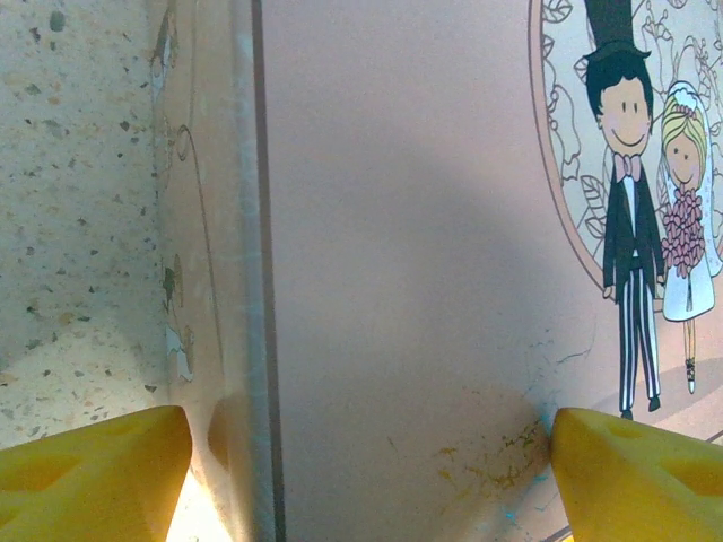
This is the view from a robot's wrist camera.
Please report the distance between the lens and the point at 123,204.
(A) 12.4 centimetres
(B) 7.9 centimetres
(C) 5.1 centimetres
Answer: (A) 12.4 centimetres
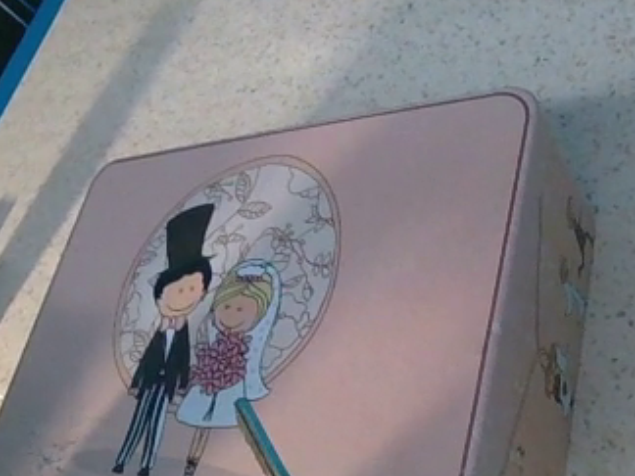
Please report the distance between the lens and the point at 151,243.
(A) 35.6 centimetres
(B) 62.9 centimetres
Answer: (A) 35.6 centimetres
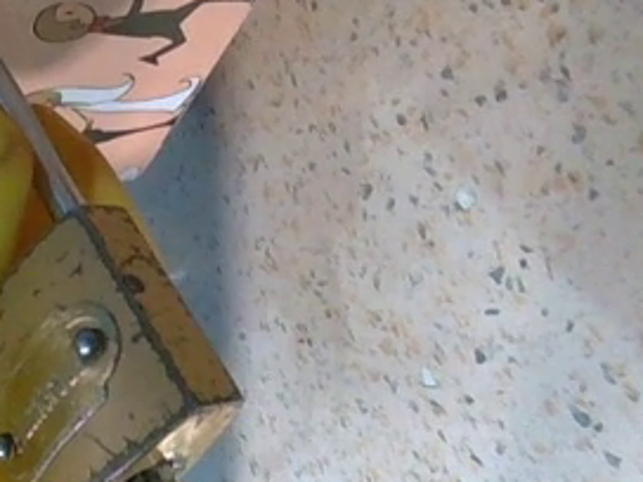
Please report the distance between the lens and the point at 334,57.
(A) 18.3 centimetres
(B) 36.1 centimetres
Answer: (A) 18.3 centimetres
